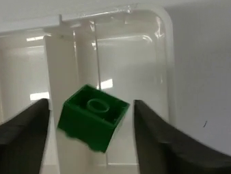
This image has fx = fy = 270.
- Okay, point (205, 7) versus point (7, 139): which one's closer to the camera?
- Point (7, 139) is the nearer one.
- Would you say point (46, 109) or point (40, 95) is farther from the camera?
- My answer is point (40, 95).
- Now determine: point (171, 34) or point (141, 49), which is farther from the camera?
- point (141, 49)
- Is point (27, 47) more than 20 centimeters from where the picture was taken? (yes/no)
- Yes.
